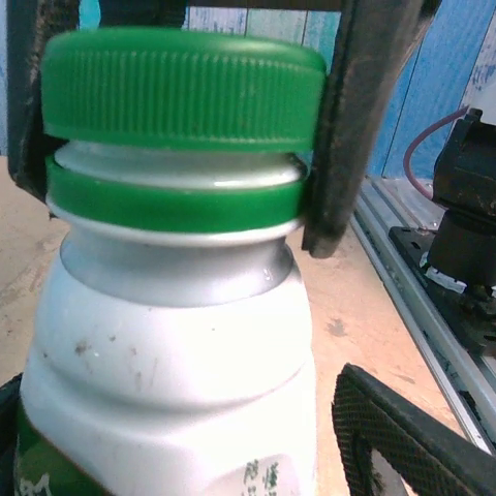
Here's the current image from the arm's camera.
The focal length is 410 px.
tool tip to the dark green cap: 7.0 cm.
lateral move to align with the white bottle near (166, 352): 0.3 cm to the left.
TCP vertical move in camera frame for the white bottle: Up.
